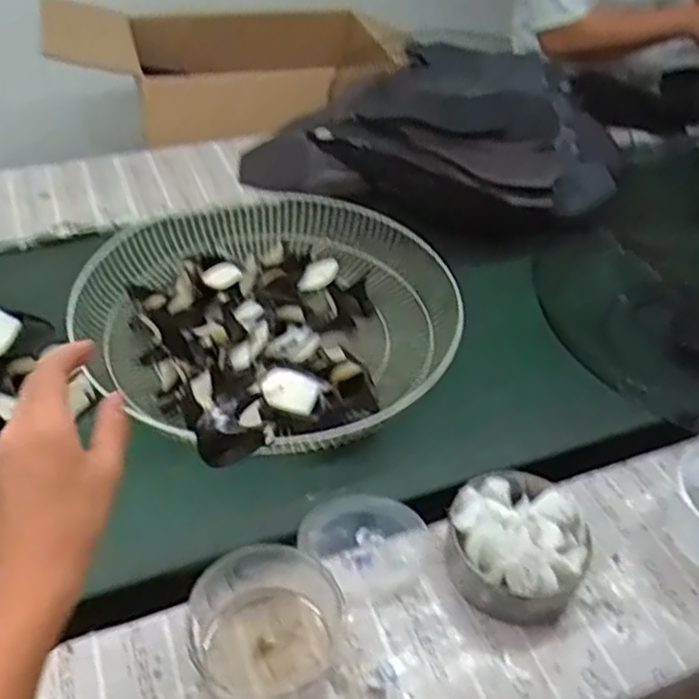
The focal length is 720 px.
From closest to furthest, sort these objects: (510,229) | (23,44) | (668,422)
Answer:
(668,422)
(510,229)
(23,44)

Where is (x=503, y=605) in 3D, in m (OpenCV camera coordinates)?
(0.127, 0.210, 0.595)

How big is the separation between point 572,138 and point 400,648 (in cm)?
78.2

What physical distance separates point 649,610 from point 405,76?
836mm

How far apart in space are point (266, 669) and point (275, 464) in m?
0.226

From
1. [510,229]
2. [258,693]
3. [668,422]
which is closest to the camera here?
[258,693]

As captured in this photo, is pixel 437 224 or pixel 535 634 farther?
pixel 437 224

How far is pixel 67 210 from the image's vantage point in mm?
1051

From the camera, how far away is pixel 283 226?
3.358 ft

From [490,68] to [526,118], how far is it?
109 millimetres

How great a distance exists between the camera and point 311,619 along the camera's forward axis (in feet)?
1.971

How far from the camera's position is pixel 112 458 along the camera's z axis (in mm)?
449

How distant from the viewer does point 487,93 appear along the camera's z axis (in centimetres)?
104.0

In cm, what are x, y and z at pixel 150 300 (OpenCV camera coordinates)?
(-24.0, -6.0, 87.3)

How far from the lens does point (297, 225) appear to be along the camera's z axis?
1.017 meters

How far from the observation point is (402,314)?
933mm

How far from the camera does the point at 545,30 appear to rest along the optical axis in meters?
1.429

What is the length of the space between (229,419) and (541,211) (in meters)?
0.579

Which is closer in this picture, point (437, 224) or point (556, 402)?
point (556, 402)

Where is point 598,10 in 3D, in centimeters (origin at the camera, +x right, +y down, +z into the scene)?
(48.4, -65.8, 140.5)

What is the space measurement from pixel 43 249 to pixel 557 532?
789 mm

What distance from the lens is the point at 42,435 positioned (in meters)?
0.419
